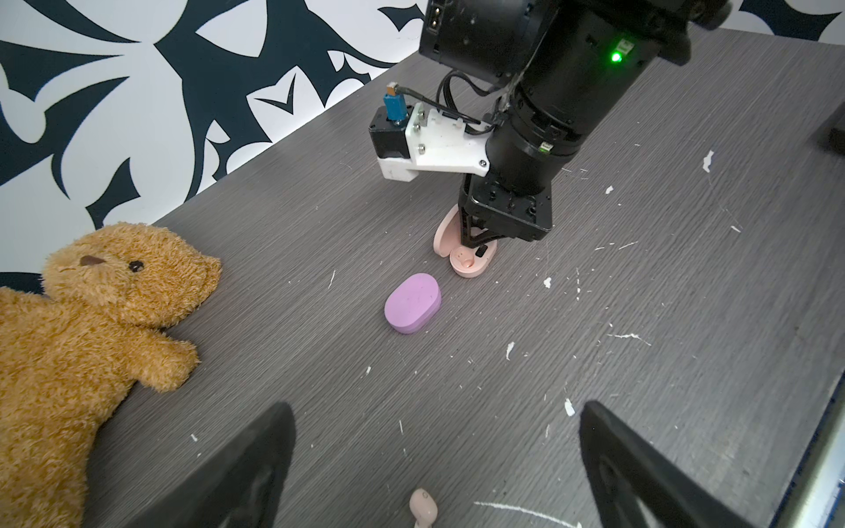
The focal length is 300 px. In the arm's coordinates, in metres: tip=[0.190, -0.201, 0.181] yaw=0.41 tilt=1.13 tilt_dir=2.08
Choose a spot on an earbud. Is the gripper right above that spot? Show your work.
Earbud: at (424, 507)
Going straight down, the gripper lands at: (476, 464)
Error right in the picture ≈ -0.040 m
Error up in the picture ≈ -0.024 m
Picture right, in the arm's axes = (cos(yaw), sin(yaw)) = (cos(0.41), sin(0.41)) = (0.917, 0.399)
Picture up, in the arm's axes = (-sin(yaw), cos(yaw)) = (-0.399, 0.917)
Move = error right × picture right + error up × picture up = -0.040 × (0.917, 0.399) + (-0.024) × (-0.399, 0.917) = (-0.027, -0.038) m
Goal = tip + move = (0.190, -0.201) + (-0.027, -0.038) = (0.163, -0.239) m
Length of the move = √((-0.027)² + (-0.038)²) = 0.047 m
Lined up (within 0.02 m)? 0.047 ≥ 0.02, so no
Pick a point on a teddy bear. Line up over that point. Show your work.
Teddy bear: at (83, 342)
Going straight down, the gripper lands at: (476, 464)
Error right in the picture ≈ -0.367 m
Error up in the picture ≈ 0.095 m
Picture right, in the arm's axes = (cos(yaw), sin(yaw)) = (cos(0.41), sin(0.41)) = (0.917, 0.399)
Picture up, in the arm's axes = (-sin(yaw), cos(yaw)) = (-0.399, 0.917)
Move = error right × picture right + error up × picture up = -0.367 × (0.917, 0.399) + 0.095 × (-0.399, 0.917) = (-0.374, -0.059) m
Goal = tip + move = (0.190, -0.201) + (-0.374, -0.059) = (-0.184, -0.260) m
Length of the move = √((-0.374)² + (-0.059)²) = 0.379 m
Lined up to begin with (within 0.02 m)? 0.379 ≥ 0.02, so no
